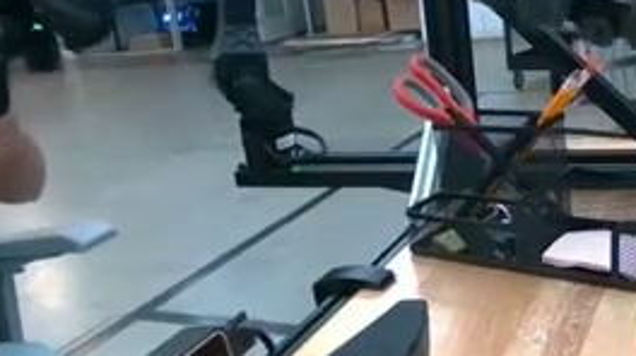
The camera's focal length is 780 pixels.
less depth (point (114, 285) vs point (114, 352))	Point (114, 352)
range point (104, 294) to point (555, 138)	2.4 m
which farther point (61, 309) or point (475, 287)	Point (61, 309)
depth reading for point (104, 294)	2.9 m
point (555, 138)/point (475, 299) farther from lens	Point (555, 138)
